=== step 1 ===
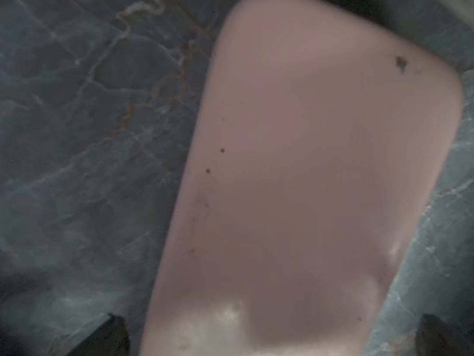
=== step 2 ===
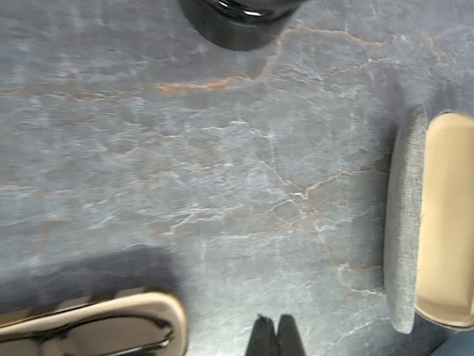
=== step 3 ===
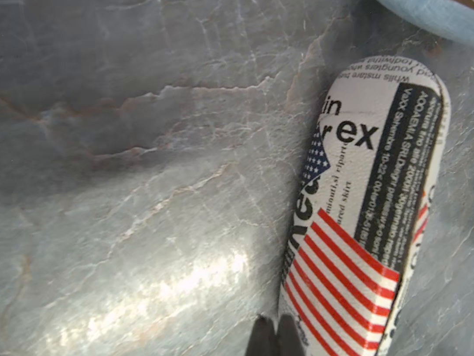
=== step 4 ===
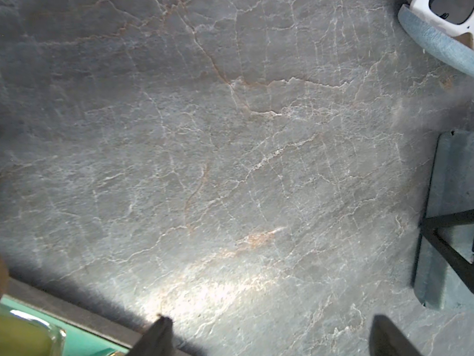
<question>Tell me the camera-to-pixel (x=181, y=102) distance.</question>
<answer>It's about 17.7 centimetres away.</answer>
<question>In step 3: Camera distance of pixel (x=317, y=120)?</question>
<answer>Close to 15.6 centimetres.</answer>
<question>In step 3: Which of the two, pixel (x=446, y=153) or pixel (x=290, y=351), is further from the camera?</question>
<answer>Pixel (x=446, y=153) is farther.</answer>
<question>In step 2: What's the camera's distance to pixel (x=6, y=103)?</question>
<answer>It's roughly 20.0 centimetres from the lens.</answer>
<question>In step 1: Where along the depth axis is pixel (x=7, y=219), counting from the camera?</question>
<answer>Estimated at 10.7 centimetres.</answer>
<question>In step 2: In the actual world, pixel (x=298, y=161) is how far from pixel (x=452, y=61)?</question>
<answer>My estimate is 17.8 centimetres.</answer>
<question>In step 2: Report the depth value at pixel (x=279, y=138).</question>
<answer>That's 23.0 centimetres.</answer>
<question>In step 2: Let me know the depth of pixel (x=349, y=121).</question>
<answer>23.9 centimetres or so.</answer>
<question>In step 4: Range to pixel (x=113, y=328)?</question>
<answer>I'd say 17.5 centimetres.</answer>
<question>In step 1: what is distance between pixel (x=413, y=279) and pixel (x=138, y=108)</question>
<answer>approx 12.8 centimetres</answer>
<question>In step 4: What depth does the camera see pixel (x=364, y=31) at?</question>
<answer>The depth is 22.1 centimetres.</answer>
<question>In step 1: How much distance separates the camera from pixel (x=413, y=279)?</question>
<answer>It's 12.2 centimetres away.</answer>
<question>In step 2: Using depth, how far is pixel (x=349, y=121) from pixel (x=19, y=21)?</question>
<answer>Around 24.2 centimetres.</answer>
